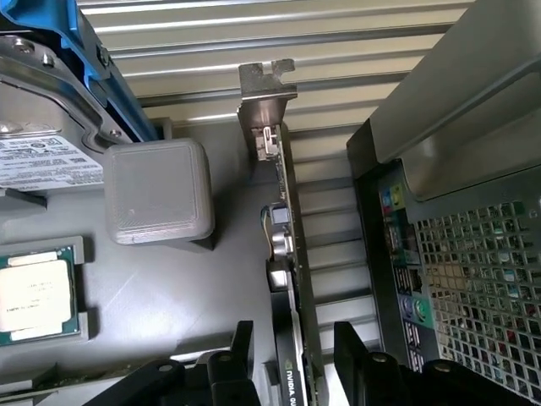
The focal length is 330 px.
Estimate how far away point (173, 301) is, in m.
0.22
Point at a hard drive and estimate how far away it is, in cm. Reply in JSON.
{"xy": [41, 157], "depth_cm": 15.2}
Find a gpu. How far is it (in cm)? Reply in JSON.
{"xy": [285, 211], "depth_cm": 15.4}
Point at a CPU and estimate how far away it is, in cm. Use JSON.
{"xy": [35, 296], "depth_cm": 19.9}
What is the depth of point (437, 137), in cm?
18.6
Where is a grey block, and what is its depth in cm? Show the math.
Position in the image: (157, 191)
Edges: (105, 196), (210, 187)
Size in pixels = √((210 - 105)² + (196 - 187)²) = 105 px
Physical size ≈ 2.8 cm
Depth = focal length × physical size / size in pixels = 330 × 2.8 / 105 = 8.8 cm
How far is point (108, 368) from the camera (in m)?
0.21
